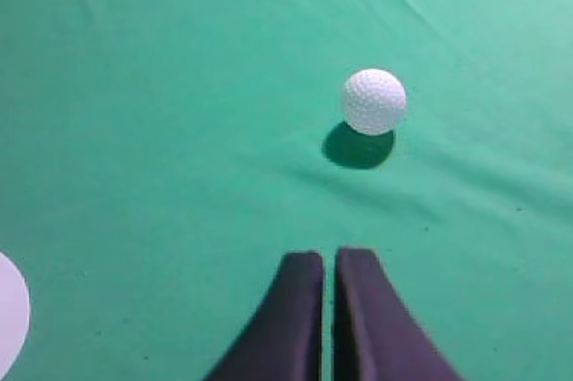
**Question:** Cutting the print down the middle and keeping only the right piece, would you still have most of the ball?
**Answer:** yes

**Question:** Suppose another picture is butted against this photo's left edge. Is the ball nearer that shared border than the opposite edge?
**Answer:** no

